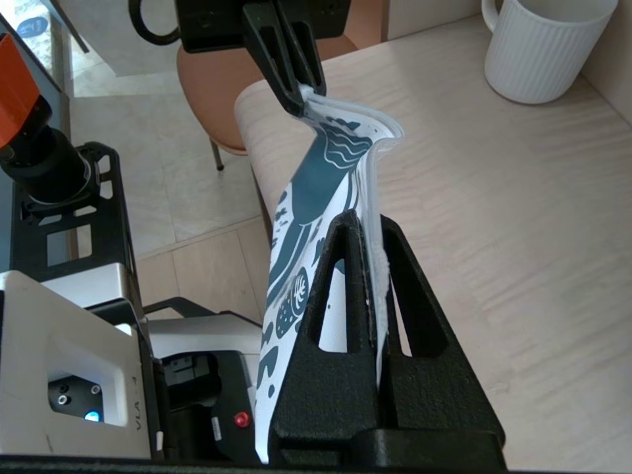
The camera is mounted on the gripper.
Determine the distance from the point at (606, 352) to the point at (499, 345). Report lengths in inches. Round it. Answer: 3 inches
How much more remote from the camera is the point at (614, 58) than the point at (606, 352) (inches)? Round it. Answer: 4 inches
Tell me the distance between the camera and the point at (126, 261). Report lengths in inches. Round it. Answer: 22 inches
checking depth order, the point at (541, 175) or the point at (235, 180) nearer the camera? Answer: the point at (541, 175)
